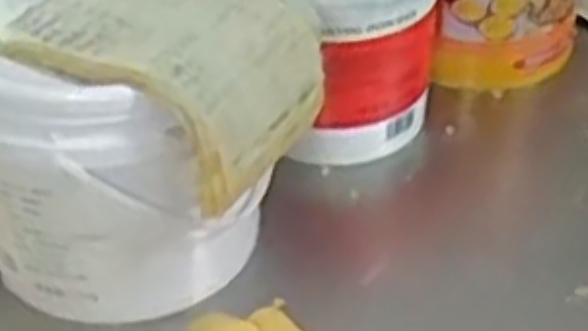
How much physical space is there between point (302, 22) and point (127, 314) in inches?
9.28

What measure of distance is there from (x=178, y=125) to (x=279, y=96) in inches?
3.14

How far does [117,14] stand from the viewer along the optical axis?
0.756 m

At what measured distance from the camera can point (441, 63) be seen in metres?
1.007

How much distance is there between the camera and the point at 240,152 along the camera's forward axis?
28.62 inches

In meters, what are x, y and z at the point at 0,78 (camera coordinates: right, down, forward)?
(-0.170, -0.051, 0.724)

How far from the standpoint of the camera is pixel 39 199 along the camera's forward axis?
0.754 metres

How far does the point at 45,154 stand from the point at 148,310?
0.163m

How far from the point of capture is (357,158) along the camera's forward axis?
0.957 meters

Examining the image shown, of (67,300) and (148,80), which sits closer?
(148,80)

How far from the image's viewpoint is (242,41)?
732mm

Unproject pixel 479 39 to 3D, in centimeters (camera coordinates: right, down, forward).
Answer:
(15.7, -10.7, 99.3)

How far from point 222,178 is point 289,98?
7.5 cm

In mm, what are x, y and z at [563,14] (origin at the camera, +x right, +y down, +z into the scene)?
(235, -132, 1018)

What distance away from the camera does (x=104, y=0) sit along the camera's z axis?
0.772 m

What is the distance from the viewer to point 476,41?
995mm

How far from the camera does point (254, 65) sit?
2.423 ft

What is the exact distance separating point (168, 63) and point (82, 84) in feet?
0.172

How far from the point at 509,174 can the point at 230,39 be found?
38.8 cm
